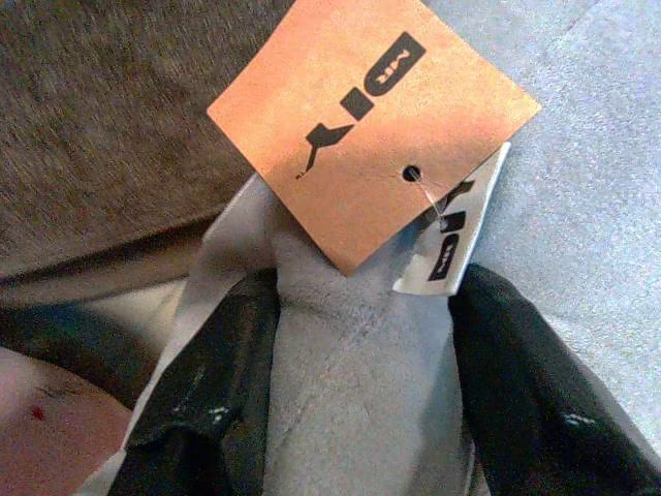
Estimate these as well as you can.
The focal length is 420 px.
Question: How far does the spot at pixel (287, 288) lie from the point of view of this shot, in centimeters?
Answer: The depth of the spot at pixel (287, 288) is 9.1 cm.

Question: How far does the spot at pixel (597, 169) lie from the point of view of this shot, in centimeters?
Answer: The depth of the spot at pixel (597, 169) is 9.7 cm.

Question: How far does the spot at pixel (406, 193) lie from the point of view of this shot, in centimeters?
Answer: The depth of the spot at pixel (406, 193) is 8.7 cm.

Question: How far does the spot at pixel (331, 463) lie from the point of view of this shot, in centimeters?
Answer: The depth of the spot at pixel (331, 463) is 7.6 cm.

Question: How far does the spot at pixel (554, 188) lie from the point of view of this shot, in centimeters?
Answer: The depth of the spot at pixel (554, 188) is 9.6 cm.

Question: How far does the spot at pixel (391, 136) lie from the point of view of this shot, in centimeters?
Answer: The depth of the spot at pixel (391, 136) is 8.4 cm.

